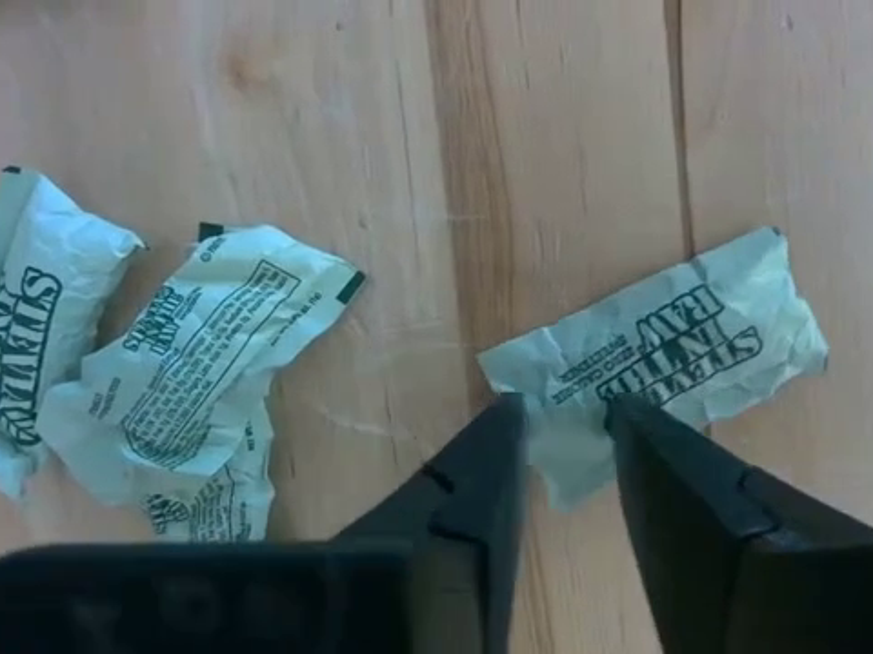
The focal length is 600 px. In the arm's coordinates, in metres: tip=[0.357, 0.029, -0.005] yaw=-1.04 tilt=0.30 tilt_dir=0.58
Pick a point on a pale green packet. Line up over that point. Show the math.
Pale green packet: pixel (53, 251)
Spot straight below the gripper: (582, 426)
Gap right in the image: about -0.089 m
Gap up in the image: about 0.032 m
Image right, in the arm's axes = (cos(yaw), sin(yaw)) = (cos(-1.04), sin(-1.04)) = (0.506, -0.862)
Image up, in the arm's axes = (-sin(yaw), cos(yaw)) = (0.862, 0.506)
Move = gap right * image right + gap up * image up = -0.089 * (0.506, -0.862) + 0.032 * (0.862, 0.506) = (-0.017, 0.093) m
Goal = tip + move = (0.357, 0.029) + (-0.017, 0.093) = (0.340, 0.122) m
Distance to move = sqrt((-0.017)^2 + 0.093^2) = 0.095 m
Lined up before moving (within 0.02 m)? 0.095 >= 0.02, so no
